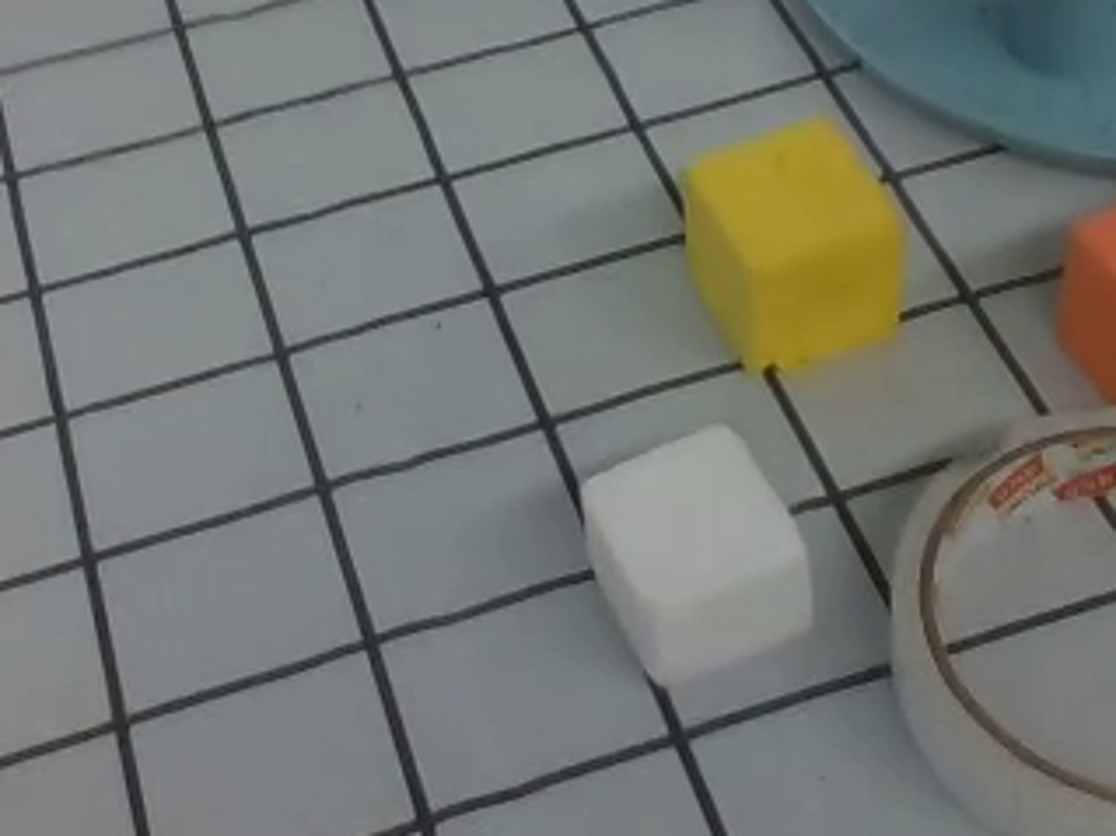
Tell me the width of the white cube in the real world. A rough figure will do. -> Maybe 36mm.
How far does the white cube lie from the point of view of this shot? A rough figure will do. -> It's roughly 386mm from the lens.
